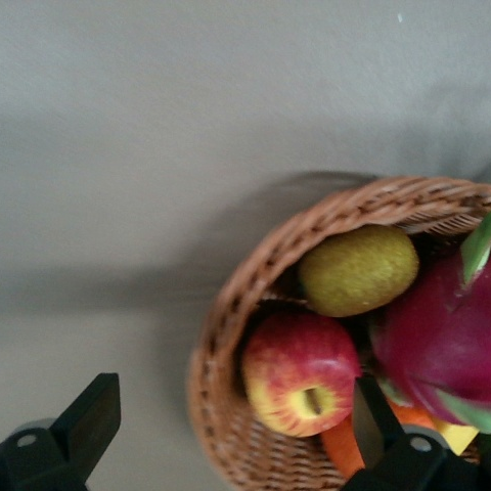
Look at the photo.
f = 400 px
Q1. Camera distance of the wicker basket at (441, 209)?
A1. 204mm

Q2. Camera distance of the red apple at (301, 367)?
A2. 213mm

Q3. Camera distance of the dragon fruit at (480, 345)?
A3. 192mm

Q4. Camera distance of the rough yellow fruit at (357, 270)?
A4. 206mm

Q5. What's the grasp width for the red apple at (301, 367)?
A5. 67mm

